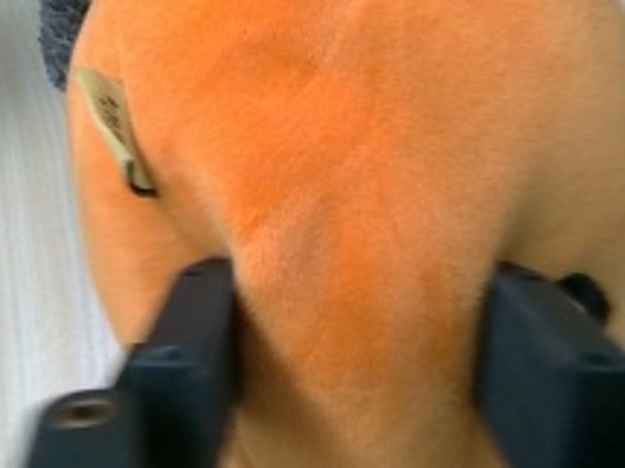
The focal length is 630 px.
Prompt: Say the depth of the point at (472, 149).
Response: The point at (472, 149) sits about 0.101 metres away.

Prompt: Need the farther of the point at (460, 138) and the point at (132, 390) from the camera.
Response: The point at (460, 138), it's more distant.

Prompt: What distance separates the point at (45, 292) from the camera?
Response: About 0.226 metres.

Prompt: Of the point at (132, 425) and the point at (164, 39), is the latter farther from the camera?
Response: yep

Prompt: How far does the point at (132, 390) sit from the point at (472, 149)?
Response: Somewhere around 0.063 metres.

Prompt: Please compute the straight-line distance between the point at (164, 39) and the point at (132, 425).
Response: About 0.059 metres apart.

